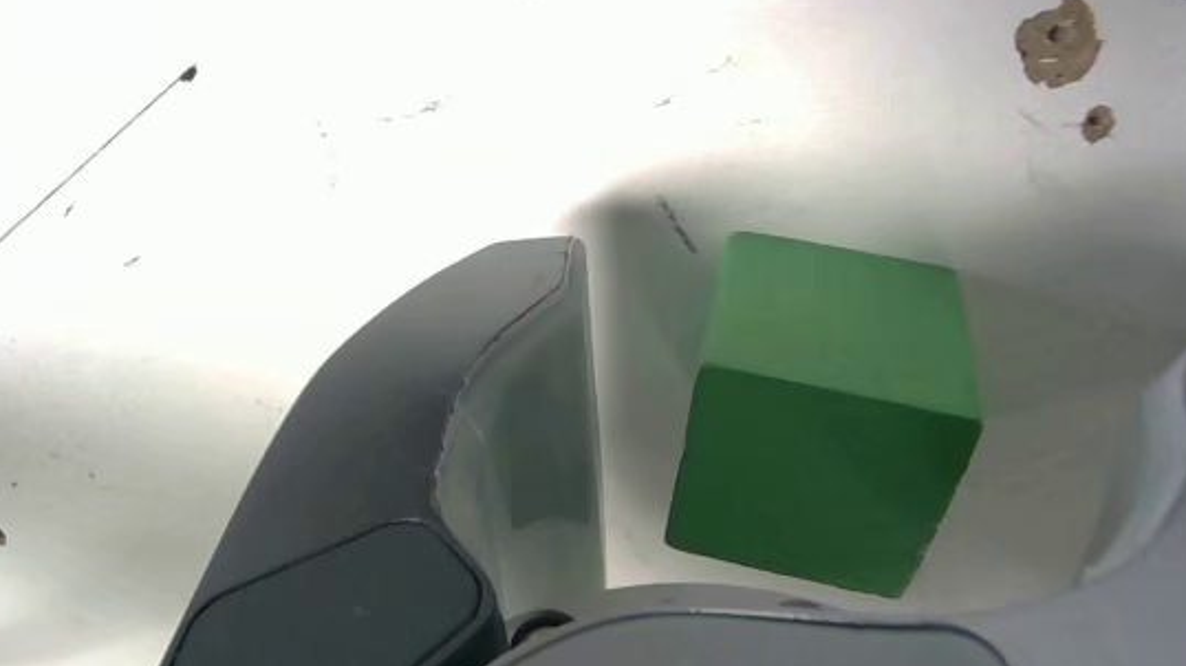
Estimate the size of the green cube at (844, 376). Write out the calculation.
True size ≈ 5.4 cm
Edges: (802, 576), (870, 254)
Apparent size = √((870 - 802)² + (576 - 254)²) = 329 px
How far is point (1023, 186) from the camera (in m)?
0.14
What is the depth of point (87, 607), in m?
0.29
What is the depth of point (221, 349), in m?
0.20
